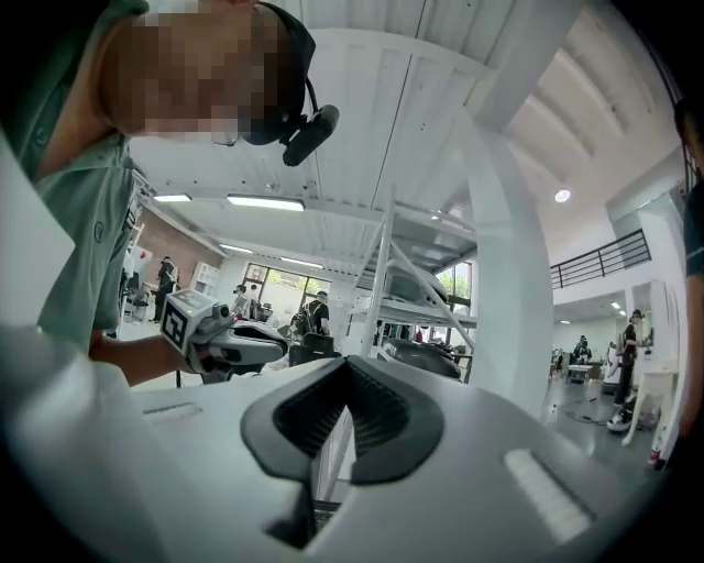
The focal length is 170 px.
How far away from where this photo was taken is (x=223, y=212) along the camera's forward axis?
3.195 m

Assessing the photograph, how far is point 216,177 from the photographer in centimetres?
215.9

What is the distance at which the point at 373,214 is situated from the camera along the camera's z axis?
2.462 metres

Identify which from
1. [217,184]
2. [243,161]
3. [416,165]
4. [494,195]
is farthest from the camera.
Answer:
[217,184]

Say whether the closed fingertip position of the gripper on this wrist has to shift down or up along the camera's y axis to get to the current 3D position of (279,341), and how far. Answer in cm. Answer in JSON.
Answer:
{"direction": "down", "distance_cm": 3.4}

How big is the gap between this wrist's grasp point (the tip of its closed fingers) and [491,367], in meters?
0.676

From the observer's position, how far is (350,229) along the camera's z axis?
10.140ft

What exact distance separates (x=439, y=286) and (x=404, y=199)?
172.2 centimetres

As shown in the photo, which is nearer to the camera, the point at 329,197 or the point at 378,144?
the point at 378,144

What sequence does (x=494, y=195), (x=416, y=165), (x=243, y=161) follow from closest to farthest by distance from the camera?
(x=494, y=195) < (x=416, y=165) < (x=243, y=161)

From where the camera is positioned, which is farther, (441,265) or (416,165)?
(416,165)

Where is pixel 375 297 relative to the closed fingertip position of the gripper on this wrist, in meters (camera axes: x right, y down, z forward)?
(0.118, 0.025, 0.571)

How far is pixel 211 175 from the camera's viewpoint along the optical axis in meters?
2.098

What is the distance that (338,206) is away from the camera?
8.116 ft

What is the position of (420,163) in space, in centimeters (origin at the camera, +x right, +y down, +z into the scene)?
(77.4, -124.0, 150.2)

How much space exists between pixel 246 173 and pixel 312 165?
3.710 ft

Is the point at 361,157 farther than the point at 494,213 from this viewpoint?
Yes

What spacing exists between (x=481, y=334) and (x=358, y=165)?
2006 mm

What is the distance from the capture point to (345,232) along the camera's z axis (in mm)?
3239

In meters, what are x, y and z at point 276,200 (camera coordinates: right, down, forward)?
(-0.974, -1.055, 2.037)

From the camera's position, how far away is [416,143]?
4.269 ft

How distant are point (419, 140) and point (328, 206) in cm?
158.4

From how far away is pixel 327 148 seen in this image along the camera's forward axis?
1.578 meters

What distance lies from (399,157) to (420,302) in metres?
1.597

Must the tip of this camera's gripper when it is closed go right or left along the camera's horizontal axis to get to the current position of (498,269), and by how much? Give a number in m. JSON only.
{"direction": "right", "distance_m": 0.598}

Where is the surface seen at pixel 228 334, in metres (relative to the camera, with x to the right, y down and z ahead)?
(-0.168, 0.079, 0.197)

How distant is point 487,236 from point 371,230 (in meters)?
2.502
